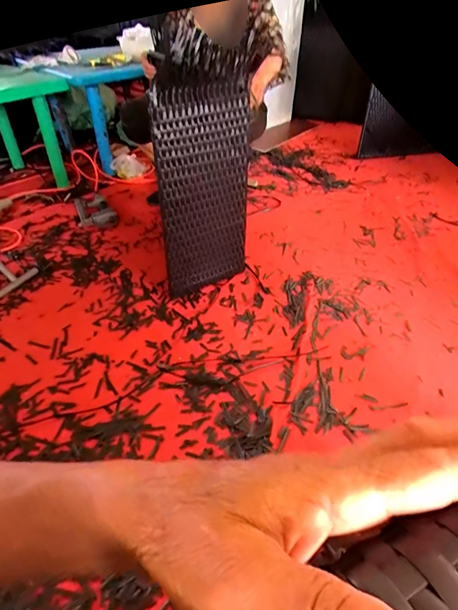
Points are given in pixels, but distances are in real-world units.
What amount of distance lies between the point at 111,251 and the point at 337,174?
50.16 inches

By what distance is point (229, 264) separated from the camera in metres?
1.342

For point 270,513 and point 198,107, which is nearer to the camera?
point 270,513

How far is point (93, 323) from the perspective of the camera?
3.950ft

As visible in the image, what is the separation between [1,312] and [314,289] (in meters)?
1.011

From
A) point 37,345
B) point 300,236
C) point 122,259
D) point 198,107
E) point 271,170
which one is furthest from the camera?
point 271,170

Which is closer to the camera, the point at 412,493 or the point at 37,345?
the point at 412,493

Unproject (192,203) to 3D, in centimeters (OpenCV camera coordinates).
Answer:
(-10.4, -29.1, 112.7)

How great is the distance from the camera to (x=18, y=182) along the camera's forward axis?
6.961ft

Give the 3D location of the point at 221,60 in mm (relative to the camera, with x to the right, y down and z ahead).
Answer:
(-19, -587, 946)

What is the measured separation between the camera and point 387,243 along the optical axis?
5.167 ft

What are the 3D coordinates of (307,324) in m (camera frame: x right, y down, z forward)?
(0.241, 0.060, 1.201)

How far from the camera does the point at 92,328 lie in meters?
1.191

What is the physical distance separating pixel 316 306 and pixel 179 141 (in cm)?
65.2

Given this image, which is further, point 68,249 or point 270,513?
point 68,249

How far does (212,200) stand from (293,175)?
40.99 inches

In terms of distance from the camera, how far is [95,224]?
63.96 inches

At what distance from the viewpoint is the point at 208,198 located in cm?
114.7

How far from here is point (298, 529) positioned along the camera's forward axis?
4.73 inches

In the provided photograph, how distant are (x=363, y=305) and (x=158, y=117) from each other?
2.731ft

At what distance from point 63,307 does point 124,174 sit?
96.1 centimetres

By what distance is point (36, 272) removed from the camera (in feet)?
4.567

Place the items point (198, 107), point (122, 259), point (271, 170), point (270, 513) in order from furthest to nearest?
point (271, 170), point (122, 259), point (198, 107), point (270, 513)
